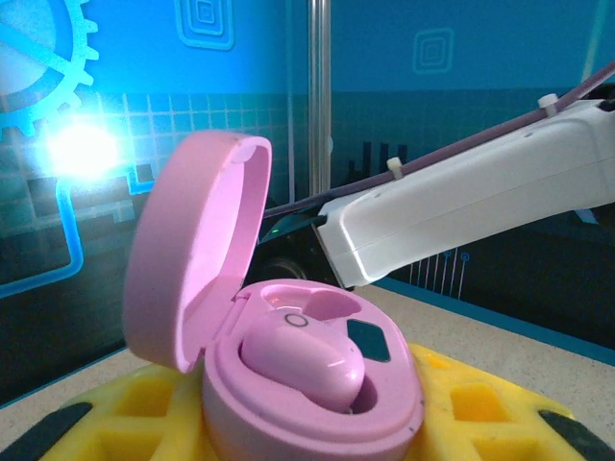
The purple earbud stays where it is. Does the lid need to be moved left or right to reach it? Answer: Right.
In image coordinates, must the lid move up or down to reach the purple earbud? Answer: Down.
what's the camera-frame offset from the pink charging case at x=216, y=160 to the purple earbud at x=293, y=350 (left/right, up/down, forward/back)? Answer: Right: 1.1 centimetres / down: 3.0 centimetres / forward: 0.5 centimetres.
